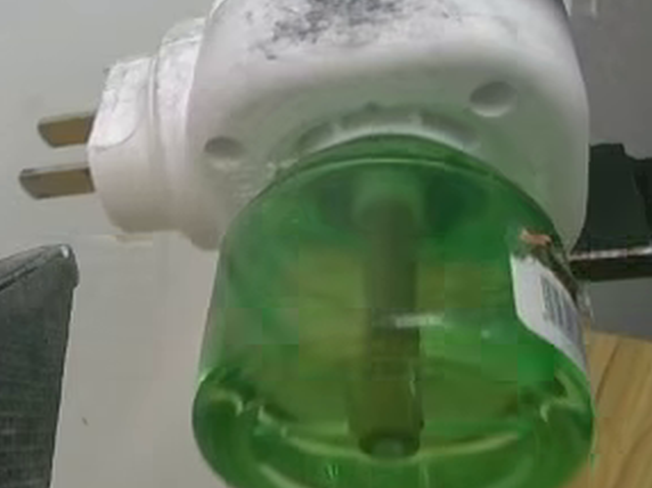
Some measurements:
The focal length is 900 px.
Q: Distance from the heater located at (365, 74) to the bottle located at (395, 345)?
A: That's roughly 3.0 cm.
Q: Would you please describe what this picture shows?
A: It shows a close-up of a white plug-in device with two metal prongs, holding a transparent green bottle with a dark stem inside and a barcode label on its side.
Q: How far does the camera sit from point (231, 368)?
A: Roughly 8.6 cm.
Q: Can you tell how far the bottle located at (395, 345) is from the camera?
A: That's 8.5 cm.
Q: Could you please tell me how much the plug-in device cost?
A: Sorry, the photo can't show that.
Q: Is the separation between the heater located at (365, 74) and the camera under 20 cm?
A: Yes.
